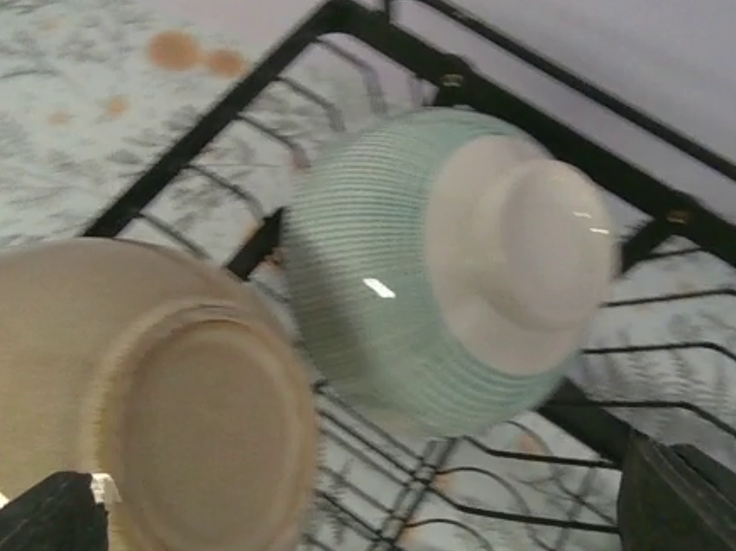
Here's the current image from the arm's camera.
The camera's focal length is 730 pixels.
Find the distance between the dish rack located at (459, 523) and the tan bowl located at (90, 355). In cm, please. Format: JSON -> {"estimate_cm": 33.7}
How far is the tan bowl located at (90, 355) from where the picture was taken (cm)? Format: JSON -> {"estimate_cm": 14.2}
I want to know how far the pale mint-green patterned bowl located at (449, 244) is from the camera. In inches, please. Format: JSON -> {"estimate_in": 7.7}
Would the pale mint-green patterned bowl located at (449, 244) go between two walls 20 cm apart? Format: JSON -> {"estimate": true}
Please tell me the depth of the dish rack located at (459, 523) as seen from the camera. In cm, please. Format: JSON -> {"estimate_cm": 42.6}
